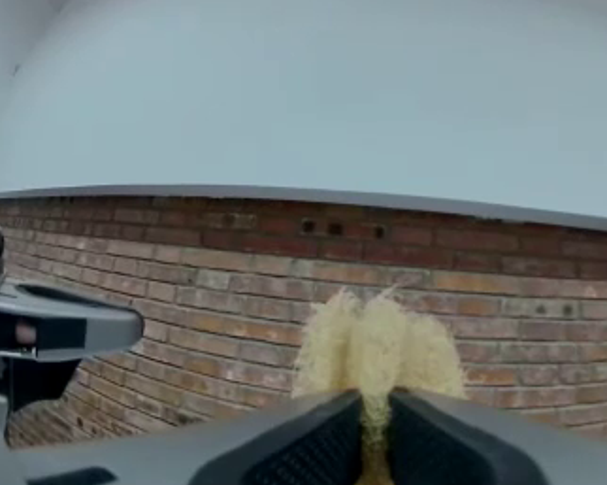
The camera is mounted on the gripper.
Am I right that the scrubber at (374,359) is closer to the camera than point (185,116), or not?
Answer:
Yes
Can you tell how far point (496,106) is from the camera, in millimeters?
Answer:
Roughly 577 millimeters from the viewpoint.
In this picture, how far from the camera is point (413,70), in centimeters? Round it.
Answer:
Around 66 centimeters.
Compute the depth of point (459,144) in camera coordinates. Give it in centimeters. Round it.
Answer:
Maybe 58 centimeters.
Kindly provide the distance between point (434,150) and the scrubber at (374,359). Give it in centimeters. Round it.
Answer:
Close to 62 centimeters.
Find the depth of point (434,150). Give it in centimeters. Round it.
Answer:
I'd say 59 centimeters.
